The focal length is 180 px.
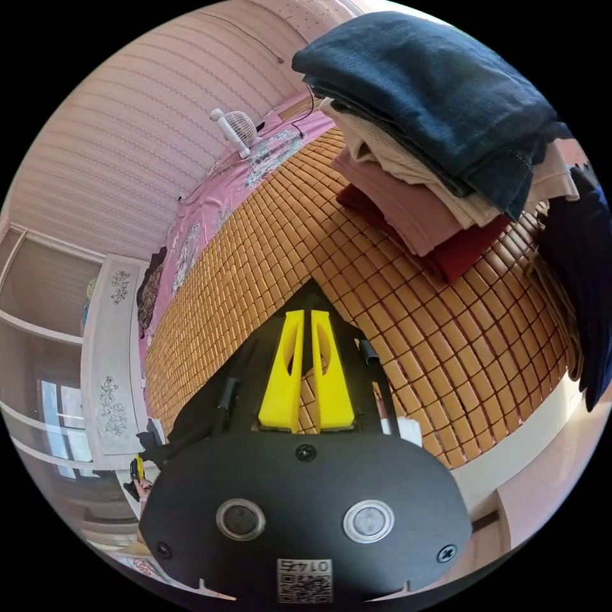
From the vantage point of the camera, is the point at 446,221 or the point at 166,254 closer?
the point at 446,221

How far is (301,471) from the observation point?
0.038 meters

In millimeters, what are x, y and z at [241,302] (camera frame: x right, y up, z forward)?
(-163, 22, 424)

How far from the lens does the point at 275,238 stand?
16.11 inches

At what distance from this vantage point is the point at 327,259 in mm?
318

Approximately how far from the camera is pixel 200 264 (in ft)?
2.036

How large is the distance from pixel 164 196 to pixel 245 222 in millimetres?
1453

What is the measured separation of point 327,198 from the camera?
0.346 m

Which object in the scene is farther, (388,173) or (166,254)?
(166,254)

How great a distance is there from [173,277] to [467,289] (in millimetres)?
1160

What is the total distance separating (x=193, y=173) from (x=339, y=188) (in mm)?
1574

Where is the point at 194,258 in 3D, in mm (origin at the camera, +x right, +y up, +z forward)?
(-498, 232, 677)

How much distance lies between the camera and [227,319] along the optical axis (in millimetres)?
451

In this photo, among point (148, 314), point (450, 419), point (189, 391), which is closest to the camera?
point (450, 419)

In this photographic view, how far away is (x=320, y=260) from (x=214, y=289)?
0.369 metres

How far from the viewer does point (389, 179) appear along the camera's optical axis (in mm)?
159

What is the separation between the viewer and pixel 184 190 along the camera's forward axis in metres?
1.160

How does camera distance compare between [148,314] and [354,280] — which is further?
[148,314]

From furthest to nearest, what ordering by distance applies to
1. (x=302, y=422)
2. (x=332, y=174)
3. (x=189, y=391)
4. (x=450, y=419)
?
1. (x=189, y=391)
2. (x=332, y=174)
3. (x=302, y=422)
4. (x=450, y=419)

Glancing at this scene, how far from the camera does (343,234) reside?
1.014 ft

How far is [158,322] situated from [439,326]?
125.4cm

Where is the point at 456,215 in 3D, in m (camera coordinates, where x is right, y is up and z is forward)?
(0.144, 0.093, 0.122)

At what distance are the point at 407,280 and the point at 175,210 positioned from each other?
1958mm
